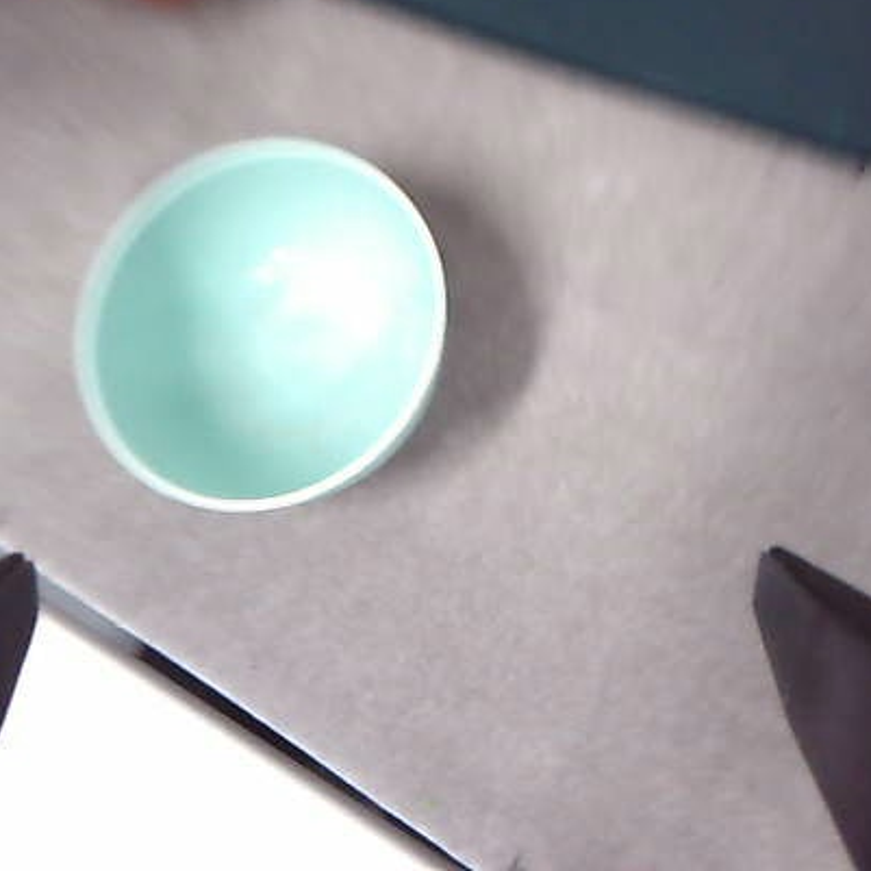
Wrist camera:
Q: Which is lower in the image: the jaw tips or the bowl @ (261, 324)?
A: the jaw tips
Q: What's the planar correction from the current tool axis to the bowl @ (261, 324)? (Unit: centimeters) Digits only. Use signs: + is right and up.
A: [-4.9, -4.8]
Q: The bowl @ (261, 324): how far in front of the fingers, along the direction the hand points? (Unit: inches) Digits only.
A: 9.0
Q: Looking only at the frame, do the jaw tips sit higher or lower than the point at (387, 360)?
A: lower
